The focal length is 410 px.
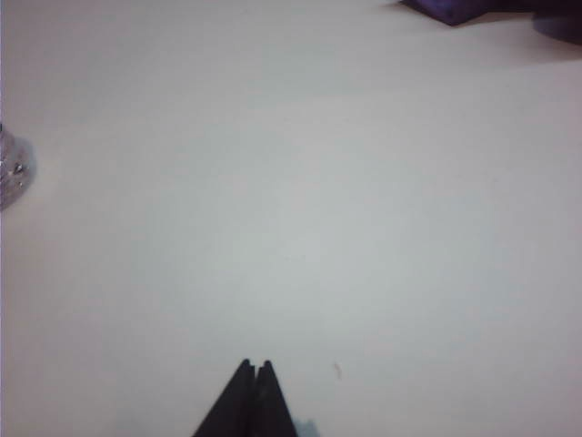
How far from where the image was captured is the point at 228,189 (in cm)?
24.4

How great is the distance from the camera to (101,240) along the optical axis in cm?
23.4

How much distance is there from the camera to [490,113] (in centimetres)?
24.8

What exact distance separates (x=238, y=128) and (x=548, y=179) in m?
0.18

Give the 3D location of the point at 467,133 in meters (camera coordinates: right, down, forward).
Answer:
(0.099, -0.049, 0.241)

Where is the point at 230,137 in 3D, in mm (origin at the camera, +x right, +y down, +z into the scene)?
(-44, -53, 275)

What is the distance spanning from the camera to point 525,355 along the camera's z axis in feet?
0.52

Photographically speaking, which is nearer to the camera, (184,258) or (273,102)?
(184,258)

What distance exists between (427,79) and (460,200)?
10.9 cm

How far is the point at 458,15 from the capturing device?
0.32m

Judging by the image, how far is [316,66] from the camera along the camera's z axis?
1.029 ft

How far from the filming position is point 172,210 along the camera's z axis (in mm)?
240

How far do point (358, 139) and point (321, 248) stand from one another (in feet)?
0.27

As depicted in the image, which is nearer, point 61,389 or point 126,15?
point 61,389

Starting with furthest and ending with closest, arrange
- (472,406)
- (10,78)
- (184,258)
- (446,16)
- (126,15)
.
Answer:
(126,15)
(10,78)
(446,16)
(184,258)
(472,406)

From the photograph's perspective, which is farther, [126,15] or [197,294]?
[126,15]

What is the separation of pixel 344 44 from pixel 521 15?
0.13 meters

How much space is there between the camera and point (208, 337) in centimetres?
18.5

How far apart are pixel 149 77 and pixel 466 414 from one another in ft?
1.07

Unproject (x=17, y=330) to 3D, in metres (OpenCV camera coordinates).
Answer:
(-0.138, 0.056, 0.205)

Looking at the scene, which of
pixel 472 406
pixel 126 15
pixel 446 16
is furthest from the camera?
pixel 126 15

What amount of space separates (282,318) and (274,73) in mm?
205

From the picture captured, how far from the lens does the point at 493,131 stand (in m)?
0.24
